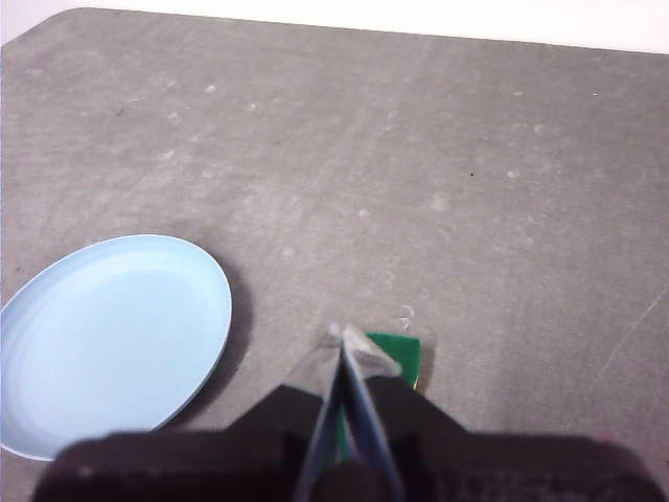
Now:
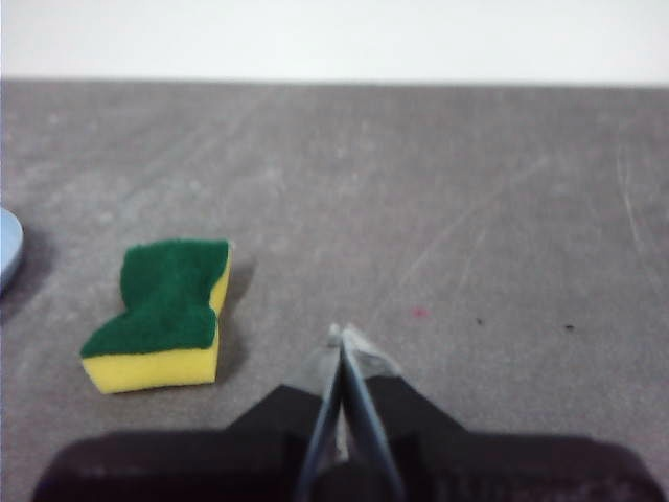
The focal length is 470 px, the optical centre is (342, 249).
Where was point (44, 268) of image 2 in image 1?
[246, 318]
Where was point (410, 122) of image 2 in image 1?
[594, 126]
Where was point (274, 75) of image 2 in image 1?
[429, 25]
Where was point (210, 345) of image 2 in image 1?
hidden
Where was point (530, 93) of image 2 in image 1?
out of view
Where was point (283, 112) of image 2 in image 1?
[444, 94]
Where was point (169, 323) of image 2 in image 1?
hidden
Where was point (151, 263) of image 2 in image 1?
hidden
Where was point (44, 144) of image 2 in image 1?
[212, 133]
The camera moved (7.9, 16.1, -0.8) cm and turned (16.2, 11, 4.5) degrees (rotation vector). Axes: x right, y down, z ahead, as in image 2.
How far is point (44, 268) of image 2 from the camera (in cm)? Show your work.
Same point in image 1: (246, 318)
Lens distortion: small
Without the rotation = (246, 318) rotated by (-16.2, -11, -4.5) degrees = (145, 486)
Shift in y = 486 - 268 = 218 px
Pixels from centre = 486 - 249 = 237 px
Depth = (focal length * move down - pixels from centre * move ahead) / shift = (470 * 16.1 - 237 * (-0.8)) / 218 = (7567 - (-189.6)) / 218 = 7756.6 / 218 = 35.6 cm
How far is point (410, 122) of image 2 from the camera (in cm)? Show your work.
Same point in image 1: (594, 126)
Lens distortion: small
Without the rotation = (594, 126) rotated by (-16.2, -11, -4.5) degrees = (477, 252)
Shift in y = 252 - 122 = 130 px
Pixels from centre = 252 - 249 = 3 px
Depth = (focal length * move down - pixels from centre * move ahead) / shift = (470 * 16.1 - 3 * (-0.8)) / 130 = (7567 - (-2.4)) / 130 = 7569.4 / 130 = 58.2 cm
